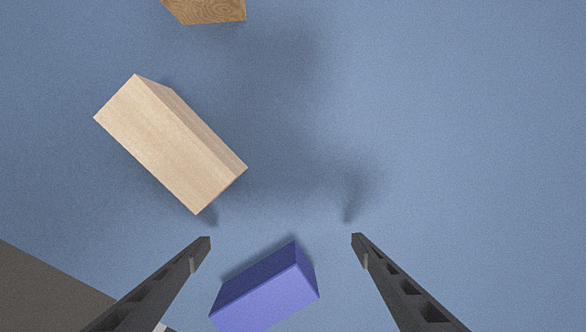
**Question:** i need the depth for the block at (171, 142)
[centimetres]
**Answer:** I'd estimate 10.7 cm.

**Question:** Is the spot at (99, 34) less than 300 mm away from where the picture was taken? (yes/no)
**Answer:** Yes

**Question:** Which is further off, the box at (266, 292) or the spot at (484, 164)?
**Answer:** The spot at (484, 164) sits farther back.

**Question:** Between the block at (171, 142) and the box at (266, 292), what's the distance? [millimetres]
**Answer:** About 98 mm.

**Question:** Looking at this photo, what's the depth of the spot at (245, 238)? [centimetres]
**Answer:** Its depth is about 14.9 cm.

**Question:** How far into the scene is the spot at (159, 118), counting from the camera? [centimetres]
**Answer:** The spot at (159, 118) sits about 10.5 cm away.

